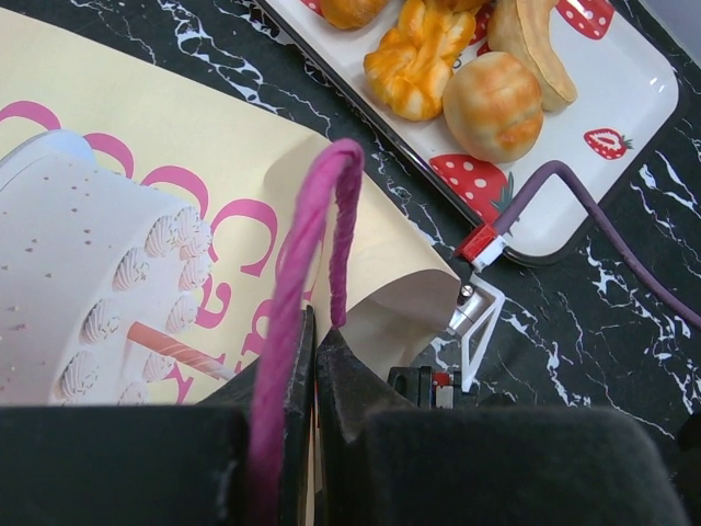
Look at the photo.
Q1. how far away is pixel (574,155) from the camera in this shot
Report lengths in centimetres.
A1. It's 41.5 centimetres away.

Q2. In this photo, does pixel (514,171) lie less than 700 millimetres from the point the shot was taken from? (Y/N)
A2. Y

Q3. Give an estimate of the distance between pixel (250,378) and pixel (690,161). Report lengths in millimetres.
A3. Looks like 500 millimetres.

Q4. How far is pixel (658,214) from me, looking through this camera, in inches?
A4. 16.8 inches or so.

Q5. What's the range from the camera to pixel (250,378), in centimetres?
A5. That's 9.2 centimetres.

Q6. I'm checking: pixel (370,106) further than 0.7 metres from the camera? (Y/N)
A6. N

